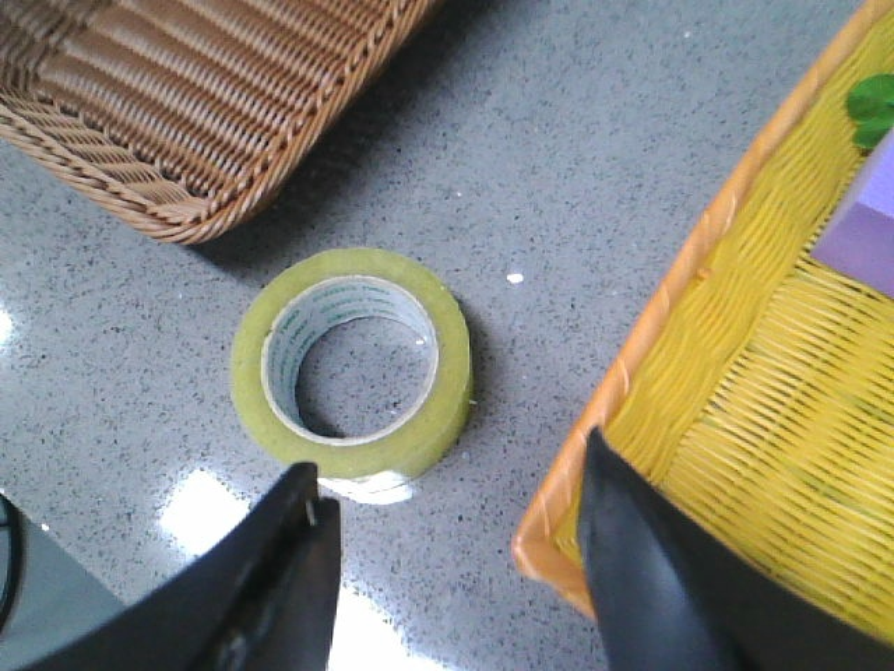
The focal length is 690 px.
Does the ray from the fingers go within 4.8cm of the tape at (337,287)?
No
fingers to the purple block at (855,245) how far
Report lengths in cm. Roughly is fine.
29cm
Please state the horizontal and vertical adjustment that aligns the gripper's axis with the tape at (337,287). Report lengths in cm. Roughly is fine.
Left: 6cm / down: 3cm
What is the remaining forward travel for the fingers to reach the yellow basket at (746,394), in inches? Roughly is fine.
8in
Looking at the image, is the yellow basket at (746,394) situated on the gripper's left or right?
Right
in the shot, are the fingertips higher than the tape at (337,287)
No
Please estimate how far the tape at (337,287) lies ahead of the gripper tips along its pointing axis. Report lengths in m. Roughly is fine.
0.22m
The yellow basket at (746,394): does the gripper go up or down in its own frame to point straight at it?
Down
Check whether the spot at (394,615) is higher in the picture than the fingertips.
No
